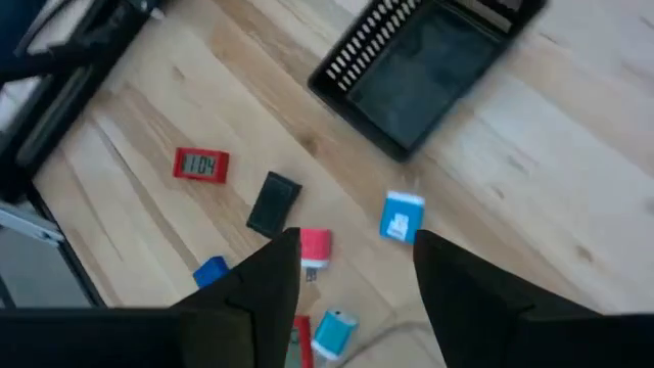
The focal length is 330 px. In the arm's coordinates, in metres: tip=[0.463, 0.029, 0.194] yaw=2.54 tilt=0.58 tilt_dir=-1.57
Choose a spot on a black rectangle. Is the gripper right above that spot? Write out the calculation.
Black rectangle: at (273, 202)
Where the gripper would land: (417, 229)
Gap right in the picture ≈ -0.138 m
Gap up in the picture ≈ 0.024 m
Picture right, in the arm's axes = (cos(yaw), sin(yaw)) = (cos(2.54), sin(2.54)) = (-0.824, 0.566)
Picture up, in the arm's axes = (-sin(yaw), cos(yaw)) = (-0.566, -0.824)
Move = gap right × picture right + gap up × picture up = -0.138 × (-0.824, 0.566) + 0.024 × (-0.566, -0.824) = (0.100, -0.098) m
Target = tip + move = (0.463, 0.029) + (0.100, -0.098) = (0.563, -0.069) m
Length of the move = √(0.100² + (-0.098)²) = 0.140 m
Lined up (within 0.02 m)? 0.140 ≥ 0.02, so no
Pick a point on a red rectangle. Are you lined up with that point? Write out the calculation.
Red rectangle: at (200, 165)
Where the gripper would land: (417, 229)
Gap right in the picture ≈ -0.231 m
Gap up in the picture ≈ 0.068 m
Picture right, in the arm's axes = (cos(yaw), sin(yaw)) = (cos(2.54), sin(2.54)) = (-0.824, 0.566)
Picture up, in the arm's axes = (-sin(yaw), cos(yaw)) = (-0.566, -0.824)
Move = gap right × picture right + gap up × picture up = -0.231 × (-0.824, 0.566) + 0.068 × (-0.566, -0.824) = (0.152, -0.187) m
Target = tip + move = (0.463, 0.029) + (0.152, -0.187) = (0.615, -0.158) m
Length of the move = √(0.152² + (-0.187)²) = 0.241 m
Lined up (within 0.02 m)? 0.241 ≥ 0.02, so no
